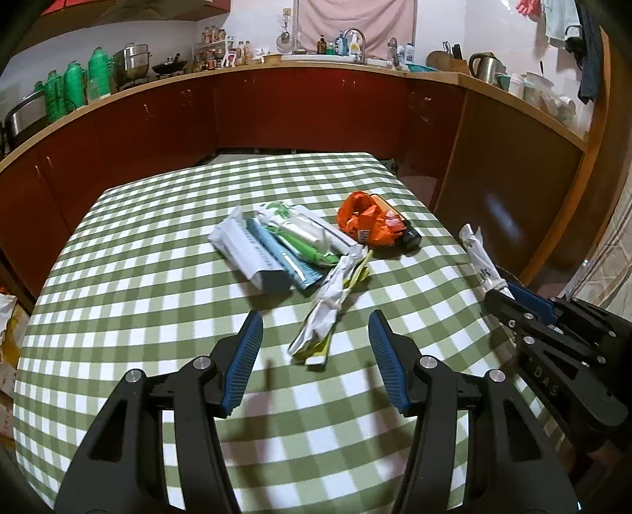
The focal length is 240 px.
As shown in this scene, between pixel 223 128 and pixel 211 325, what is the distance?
2.010 metres

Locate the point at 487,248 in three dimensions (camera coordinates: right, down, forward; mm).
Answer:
(672, -29, 790)

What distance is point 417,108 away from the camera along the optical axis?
0.993 m

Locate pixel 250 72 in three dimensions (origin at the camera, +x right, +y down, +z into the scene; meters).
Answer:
(-0.481, -1.329, 1.355)

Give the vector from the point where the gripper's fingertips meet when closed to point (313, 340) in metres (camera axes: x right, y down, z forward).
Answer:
(-0.002, 0.013, 0.003)

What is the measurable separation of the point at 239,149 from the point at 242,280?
6.624ft

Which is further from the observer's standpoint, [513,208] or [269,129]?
[269,129]

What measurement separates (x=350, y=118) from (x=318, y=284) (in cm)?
168.8

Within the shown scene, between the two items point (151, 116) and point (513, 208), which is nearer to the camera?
point (513, 208)

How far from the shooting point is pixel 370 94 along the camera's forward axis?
54.02 inches

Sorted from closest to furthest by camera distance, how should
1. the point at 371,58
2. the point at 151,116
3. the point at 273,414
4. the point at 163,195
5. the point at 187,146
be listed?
the point at 273,414
the point at 163,195
the point at 151,116
the point at 187,146
the point at 371,58

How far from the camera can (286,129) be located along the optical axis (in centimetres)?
165.7

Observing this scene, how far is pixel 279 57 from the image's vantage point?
1.555 m

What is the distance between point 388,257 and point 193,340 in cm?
17.0

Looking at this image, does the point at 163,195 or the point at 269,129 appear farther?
the point at 269,129

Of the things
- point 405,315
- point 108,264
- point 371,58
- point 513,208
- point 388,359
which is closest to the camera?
point 388,359

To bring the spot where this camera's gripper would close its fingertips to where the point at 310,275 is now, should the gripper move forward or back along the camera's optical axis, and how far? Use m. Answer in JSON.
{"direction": "forward", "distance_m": 0.044}

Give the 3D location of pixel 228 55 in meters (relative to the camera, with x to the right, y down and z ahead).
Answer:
(-0.773, -1.752, 1.490)

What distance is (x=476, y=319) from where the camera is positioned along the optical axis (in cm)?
15.6

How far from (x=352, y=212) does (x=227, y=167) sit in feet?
0.773

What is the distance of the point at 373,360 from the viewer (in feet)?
0.455

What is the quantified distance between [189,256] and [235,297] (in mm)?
69

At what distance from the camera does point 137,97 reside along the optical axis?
2.689 ft

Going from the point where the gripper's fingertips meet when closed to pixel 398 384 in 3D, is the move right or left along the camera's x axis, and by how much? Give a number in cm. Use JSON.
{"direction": "right", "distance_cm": 2.8}

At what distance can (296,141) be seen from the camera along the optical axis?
1.721 metres

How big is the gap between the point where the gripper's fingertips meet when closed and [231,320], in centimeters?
6.4

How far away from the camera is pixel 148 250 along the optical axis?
20.3cm
